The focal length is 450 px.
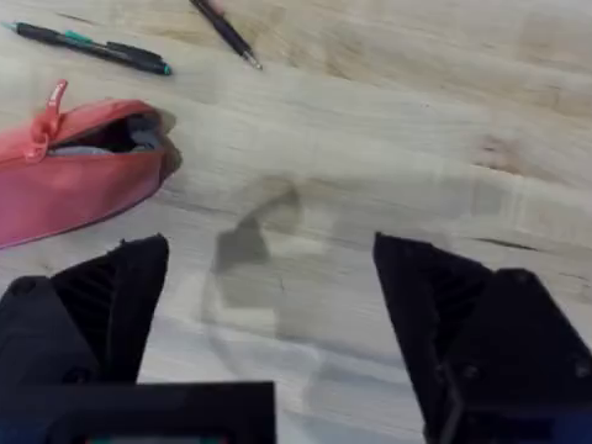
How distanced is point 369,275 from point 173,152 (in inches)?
7.66

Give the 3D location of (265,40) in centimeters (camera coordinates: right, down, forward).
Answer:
(-2.5, -15.2, 37.3)

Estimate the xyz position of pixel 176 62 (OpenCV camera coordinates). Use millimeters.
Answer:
(-100, -134, 371)

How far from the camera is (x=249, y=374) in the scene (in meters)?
0.383

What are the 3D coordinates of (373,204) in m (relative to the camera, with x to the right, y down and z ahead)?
(0.064, -0.015, 0.381)

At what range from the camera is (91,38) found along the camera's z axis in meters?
0.368

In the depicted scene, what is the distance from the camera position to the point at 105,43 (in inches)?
14.48

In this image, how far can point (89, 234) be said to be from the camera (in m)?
0.374

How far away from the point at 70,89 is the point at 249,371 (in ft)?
0.929

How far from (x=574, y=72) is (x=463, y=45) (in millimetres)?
93

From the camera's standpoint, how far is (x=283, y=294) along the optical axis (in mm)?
381

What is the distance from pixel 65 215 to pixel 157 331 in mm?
123

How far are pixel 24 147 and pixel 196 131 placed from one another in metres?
0.133

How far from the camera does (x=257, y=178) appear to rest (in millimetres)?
377

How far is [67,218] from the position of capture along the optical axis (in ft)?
1.087

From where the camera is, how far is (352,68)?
376 mm

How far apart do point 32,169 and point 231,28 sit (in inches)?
7.46

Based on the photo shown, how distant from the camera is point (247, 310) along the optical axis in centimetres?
38.1
